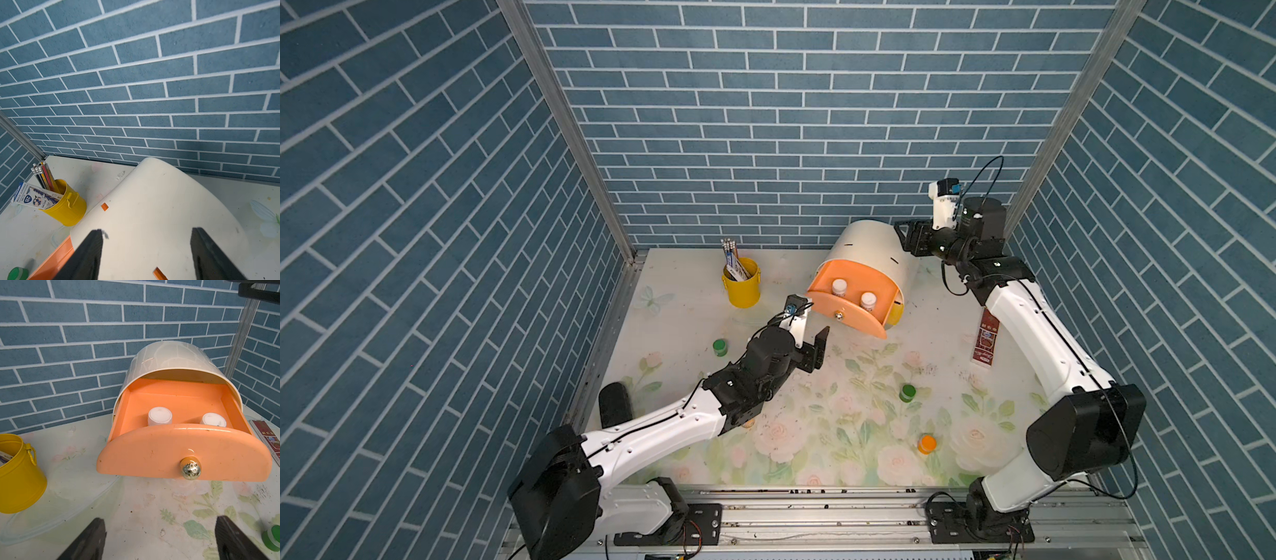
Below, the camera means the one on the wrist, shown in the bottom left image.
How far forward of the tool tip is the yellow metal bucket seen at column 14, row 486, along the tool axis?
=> about 0.145 metres
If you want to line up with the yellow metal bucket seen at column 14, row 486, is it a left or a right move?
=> left
